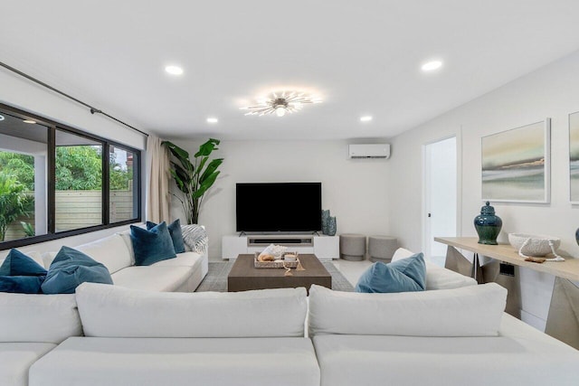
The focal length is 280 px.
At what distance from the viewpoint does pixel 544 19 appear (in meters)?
1.69

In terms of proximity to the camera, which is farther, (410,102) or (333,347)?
(410,102)

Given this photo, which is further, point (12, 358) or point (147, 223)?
point (147, 223)

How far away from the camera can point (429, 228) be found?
427cm

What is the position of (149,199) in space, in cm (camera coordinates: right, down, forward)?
(-219, 10, 436)

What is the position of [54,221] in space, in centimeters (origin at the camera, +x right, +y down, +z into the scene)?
(-236, 29, 279)

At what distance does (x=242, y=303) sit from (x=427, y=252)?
12.7ft

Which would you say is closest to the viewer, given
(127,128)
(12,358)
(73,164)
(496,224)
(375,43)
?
(12,358)

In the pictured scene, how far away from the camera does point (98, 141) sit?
3570 mm

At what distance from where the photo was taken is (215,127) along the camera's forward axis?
430 centimetres

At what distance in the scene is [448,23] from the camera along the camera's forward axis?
1.72m

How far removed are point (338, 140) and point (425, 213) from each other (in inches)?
82.7

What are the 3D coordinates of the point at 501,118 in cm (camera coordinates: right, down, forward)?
(211, -74, 276)

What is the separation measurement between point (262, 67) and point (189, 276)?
7.34ft

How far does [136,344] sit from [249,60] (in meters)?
2.00

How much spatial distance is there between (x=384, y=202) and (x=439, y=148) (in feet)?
4.49

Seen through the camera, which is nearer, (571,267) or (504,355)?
(504,355)

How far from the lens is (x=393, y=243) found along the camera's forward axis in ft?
15.7

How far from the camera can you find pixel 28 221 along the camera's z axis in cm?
257

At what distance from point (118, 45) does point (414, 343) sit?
2502mm

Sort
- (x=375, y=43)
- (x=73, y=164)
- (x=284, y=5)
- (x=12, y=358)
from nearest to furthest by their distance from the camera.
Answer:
1. (x=12, y=358)
2. (x=284, y=5)
3. (x=375, y=43)
4. (x=73, y=164)

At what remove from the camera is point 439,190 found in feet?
16.4

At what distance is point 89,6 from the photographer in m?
1.55
